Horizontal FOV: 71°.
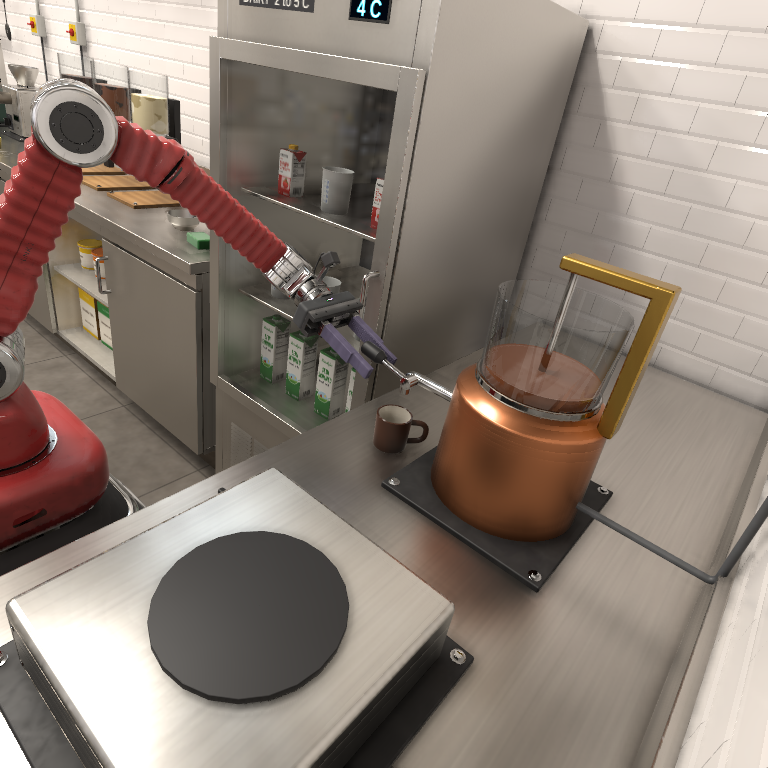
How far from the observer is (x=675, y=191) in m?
1.415

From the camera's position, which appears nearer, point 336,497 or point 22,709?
point 22,709

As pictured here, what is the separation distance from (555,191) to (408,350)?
27.03 inches

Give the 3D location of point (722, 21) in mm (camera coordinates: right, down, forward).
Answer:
(789, -845, 1256)

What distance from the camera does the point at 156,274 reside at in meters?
1.915

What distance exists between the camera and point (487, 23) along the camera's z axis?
1.105 meters

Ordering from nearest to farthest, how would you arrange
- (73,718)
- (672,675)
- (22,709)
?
(73,718), (22,709), (672,675)

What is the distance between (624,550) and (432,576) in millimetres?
342

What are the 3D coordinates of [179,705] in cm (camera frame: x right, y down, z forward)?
(-17.6, 27.7, 46.5)

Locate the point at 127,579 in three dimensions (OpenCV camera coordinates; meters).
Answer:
(-0.268, 0.205, 0.564)

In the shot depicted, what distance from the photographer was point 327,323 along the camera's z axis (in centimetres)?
96.4

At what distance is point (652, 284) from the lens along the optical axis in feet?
2.264

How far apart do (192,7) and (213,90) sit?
1.394m

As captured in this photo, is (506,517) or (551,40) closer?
(506,517)

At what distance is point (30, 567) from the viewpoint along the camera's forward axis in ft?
2.243

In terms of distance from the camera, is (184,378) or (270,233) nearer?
(270,233)

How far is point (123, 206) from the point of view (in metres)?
2.172

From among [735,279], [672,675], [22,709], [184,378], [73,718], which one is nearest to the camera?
[73,718]

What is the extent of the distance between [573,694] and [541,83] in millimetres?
1354

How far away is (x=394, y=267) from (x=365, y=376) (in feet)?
1.262

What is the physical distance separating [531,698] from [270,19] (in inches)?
56.18

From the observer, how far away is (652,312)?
27.44 inches

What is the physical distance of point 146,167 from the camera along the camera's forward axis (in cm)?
81.6
